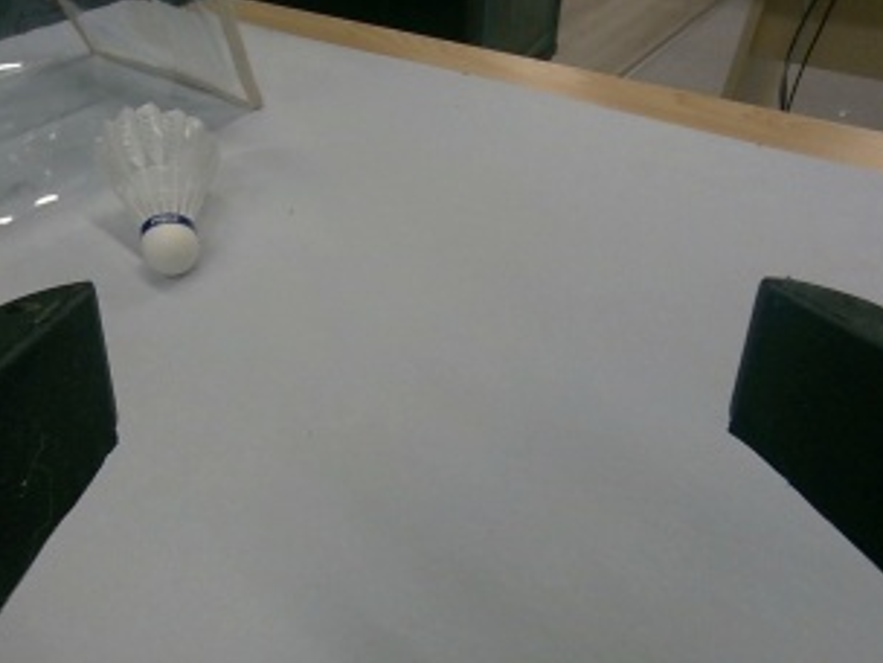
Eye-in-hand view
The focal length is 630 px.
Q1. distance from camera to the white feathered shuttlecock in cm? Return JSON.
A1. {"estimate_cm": 31}

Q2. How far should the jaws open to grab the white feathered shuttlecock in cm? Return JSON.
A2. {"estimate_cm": 4}

